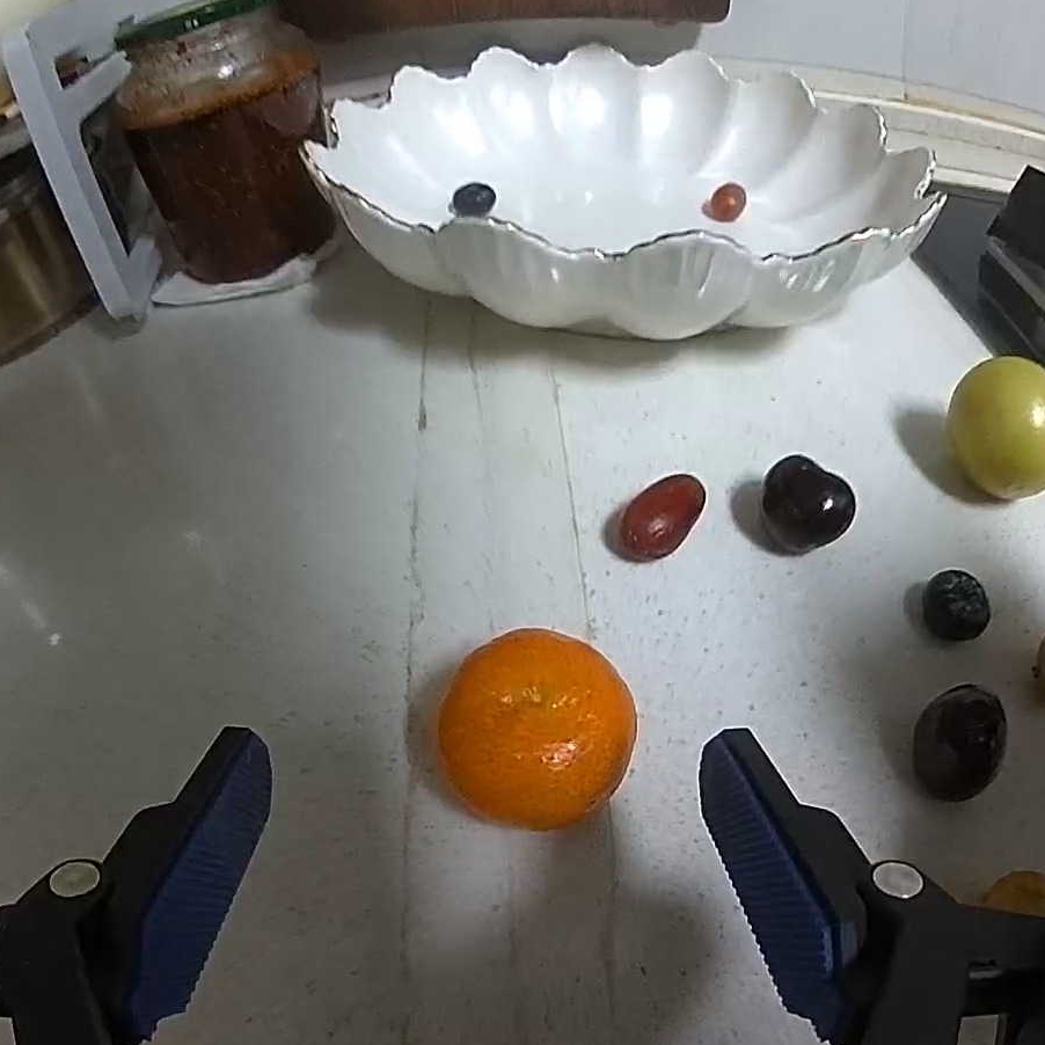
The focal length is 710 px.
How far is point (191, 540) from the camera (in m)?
0.227
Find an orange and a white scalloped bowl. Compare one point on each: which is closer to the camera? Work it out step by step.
Orange: pixel (534, 713), depth ≈ 14.0 cm
White scalloped bowl: pixel (598, 153), depth ≈ 36.7 cm
Comparison: 14.0 < 36.7
Answer: orange
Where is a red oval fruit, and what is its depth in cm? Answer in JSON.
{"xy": [669, 509], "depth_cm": 19.8}
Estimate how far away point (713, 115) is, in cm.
34.8
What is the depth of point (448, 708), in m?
0.147
